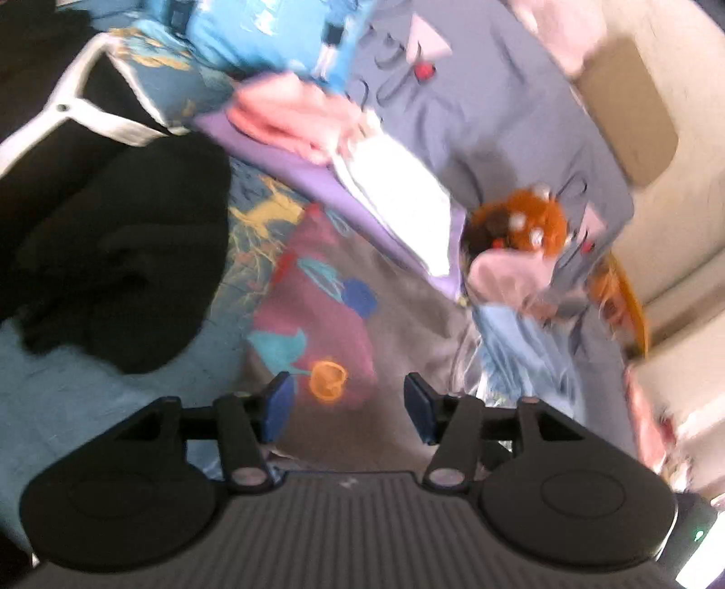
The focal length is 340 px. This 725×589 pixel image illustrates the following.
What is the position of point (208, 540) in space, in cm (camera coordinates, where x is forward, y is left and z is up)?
(4.0, 2.2, -3.9)

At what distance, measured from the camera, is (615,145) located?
0.572m

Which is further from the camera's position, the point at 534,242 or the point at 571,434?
the point at 534,242

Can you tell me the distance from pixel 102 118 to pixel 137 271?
7.64 inches

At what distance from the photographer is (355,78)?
56.6 centimetres

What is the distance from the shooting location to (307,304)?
0.228 metres

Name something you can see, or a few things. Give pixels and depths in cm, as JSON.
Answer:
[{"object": "orange plush toy", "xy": [521, 222], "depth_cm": 55.3}, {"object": "grey shirt", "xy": [403, 326], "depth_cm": 27.5}, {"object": "blue quilt", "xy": [67, 389], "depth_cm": 14.1}]

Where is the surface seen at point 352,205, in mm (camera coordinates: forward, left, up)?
(374, -6, 104)

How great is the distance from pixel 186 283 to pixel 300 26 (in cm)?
44.3

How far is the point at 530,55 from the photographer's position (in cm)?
49.2

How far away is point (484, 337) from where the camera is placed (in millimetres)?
493

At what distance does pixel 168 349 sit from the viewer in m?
0.188

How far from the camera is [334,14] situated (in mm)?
399

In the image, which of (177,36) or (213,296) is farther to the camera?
(177,36)

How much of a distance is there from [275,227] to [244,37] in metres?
0.327

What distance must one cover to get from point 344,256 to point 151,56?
0.394 m

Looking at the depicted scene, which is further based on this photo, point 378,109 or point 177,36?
point 378,109

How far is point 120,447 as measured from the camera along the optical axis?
0.191 feet
